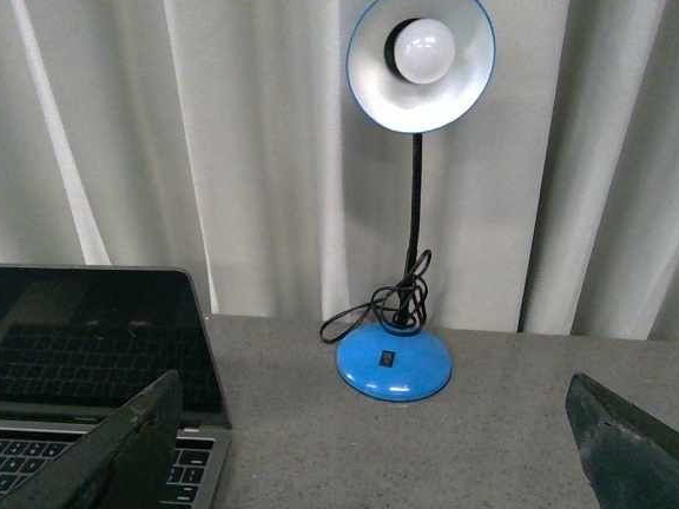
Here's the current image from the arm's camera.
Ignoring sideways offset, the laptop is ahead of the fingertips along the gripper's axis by 9.9 inches.
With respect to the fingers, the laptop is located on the left.
